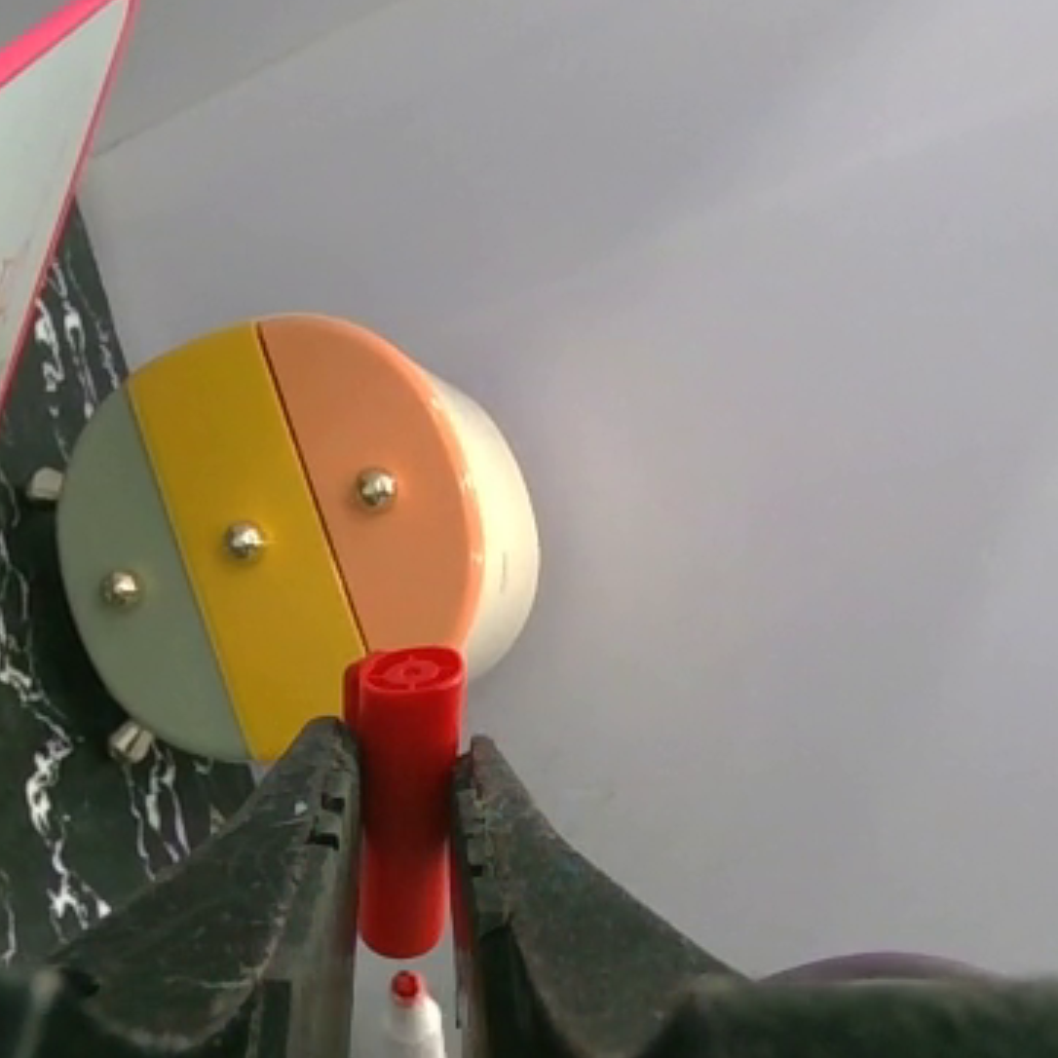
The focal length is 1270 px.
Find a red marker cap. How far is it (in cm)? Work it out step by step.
Pixel: (404, 682)
Edges: (403, 650), (403, 957)
Size in pixels = 957 - 650 = 307 px
True size: about 3.5 cm
Depth = focal length * true size / size in pixels = 1270 * 3.5 / 307 = 14.5 cm
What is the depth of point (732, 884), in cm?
79.8
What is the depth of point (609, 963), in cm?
8.1
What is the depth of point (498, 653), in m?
0.764
